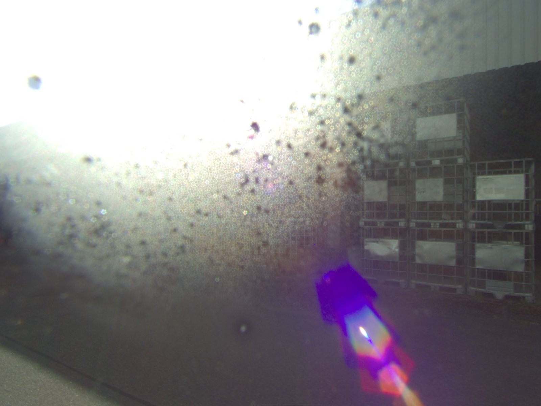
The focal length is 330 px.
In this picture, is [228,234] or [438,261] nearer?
[438,261]

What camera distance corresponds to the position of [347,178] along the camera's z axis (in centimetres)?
740

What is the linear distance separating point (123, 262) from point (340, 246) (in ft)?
22.4

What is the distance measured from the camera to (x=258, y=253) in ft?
31.4

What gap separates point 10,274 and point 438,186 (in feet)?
32.5

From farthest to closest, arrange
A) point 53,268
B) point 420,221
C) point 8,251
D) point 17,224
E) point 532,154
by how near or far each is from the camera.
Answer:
point 17,224
point 532,154
point 8,251
point 53,268
point 420,221

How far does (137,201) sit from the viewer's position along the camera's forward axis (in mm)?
12192

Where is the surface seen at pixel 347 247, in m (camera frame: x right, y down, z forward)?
(1.74, 0.97, 7.37)

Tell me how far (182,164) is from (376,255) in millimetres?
6276

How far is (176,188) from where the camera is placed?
36.5 feet

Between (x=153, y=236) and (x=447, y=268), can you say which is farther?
(x=153, y=236)

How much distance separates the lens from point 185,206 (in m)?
10.9

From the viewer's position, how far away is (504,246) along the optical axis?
6281 millimetres

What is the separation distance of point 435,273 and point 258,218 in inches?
189

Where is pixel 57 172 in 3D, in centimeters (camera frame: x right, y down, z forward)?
(-1825, -254, 2995)

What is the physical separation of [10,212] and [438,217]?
26866mm

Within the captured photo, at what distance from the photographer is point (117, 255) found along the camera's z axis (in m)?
11.7

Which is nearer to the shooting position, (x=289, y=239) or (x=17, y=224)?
(x=289, y=239)

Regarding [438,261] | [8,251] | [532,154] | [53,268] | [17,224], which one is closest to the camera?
[438,261]

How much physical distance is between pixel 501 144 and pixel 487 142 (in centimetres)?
63

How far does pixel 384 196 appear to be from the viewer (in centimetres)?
653

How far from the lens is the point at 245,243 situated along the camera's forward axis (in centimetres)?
868

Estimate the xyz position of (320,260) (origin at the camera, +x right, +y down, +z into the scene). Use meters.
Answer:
(0.94, 1.04, 6.18)
